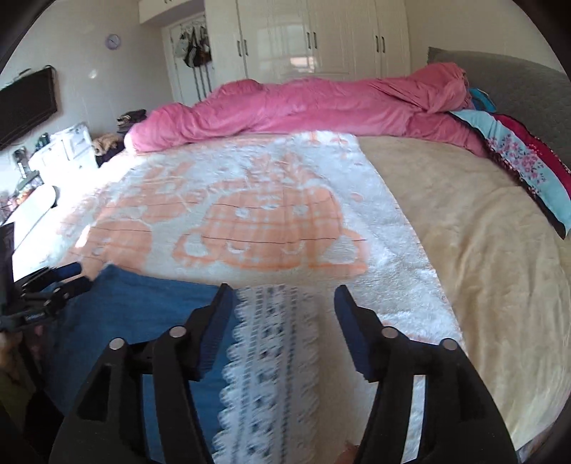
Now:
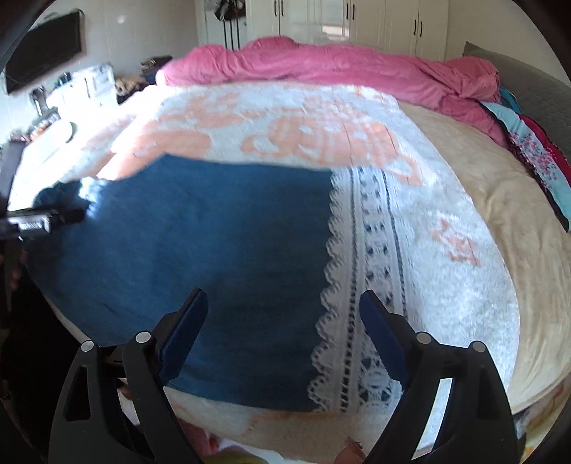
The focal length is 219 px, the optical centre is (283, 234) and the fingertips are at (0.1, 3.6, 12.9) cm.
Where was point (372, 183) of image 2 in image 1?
[280, 311]
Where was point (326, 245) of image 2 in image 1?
[219, 395]
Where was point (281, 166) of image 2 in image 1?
[201, 283]
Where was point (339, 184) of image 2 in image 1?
[244, 315]
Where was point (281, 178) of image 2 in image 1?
[201, 298]
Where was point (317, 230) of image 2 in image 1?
[214, 379]
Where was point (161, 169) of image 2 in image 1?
[106, 281]
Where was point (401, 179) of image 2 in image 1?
[338, 272]
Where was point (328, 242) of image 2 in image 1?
[221, 392]
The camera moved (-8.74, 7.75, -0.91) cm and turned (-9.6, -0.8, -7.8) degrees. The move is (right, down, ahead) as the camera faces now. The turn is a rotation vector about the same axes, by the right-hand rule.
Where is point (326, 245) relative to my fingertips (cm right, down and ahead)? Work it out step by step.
Same point in image 1: (219, 395)
Lens distortion: too large to triangulate
Depth by eye ~ 15.3 cm
Right of the camera = (x - centre x) * depth / focal length = (326 - 283) * 15.3 / 219 = 3.0 cm
Down from the camera = (y - centre y) * depth / focal length = (245 - 234) * 15.3 / 219 = 0.8 cm
From the fingertips = (right, down, depth) - fingertips = (3.0, 0.8, 15.3) - (0.1, 3.6, 12.9) = (2.9, -2.8, 2.4) cm
Is that point where the fingertips would close? no
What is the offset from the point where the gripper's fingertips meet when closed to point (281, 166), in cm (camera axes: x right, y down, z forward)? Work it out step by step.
Same point in image 1: (201, 283)
Lens distortion: too large to triangulate
Depth by eye ~ 22.4 cm
Right of the camera ~ -0.3 cm
Down from the camera ~ -7.2 cm
From the fingertips = (right, down, depth) - fingertips = (-0.3, -7.2, 22.4) - (0.1, 3.6, 12.9) = (-0.4, -10.8, 9.5) cm
Is that point where the fingertips would close? no
